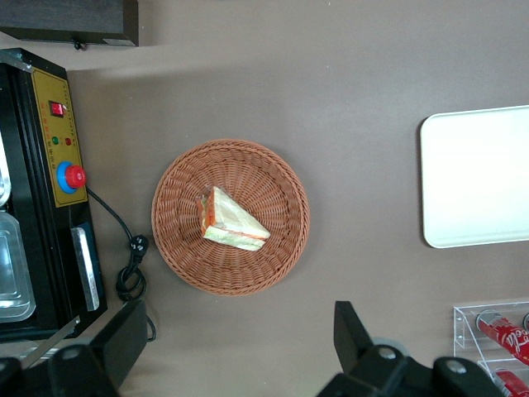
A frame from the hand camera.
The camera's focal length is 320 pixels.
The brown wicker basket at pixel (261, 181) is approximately 29 cm in width.
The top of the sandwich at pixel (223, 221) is 13 cm above the work surface.
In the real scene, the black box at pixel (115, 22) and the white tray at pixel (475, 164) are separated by 71 cm, point to point.
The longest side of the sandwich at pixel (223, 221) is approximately 14 cm.
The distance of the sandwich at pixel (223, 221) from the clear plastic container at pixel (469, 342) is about 59 cm.
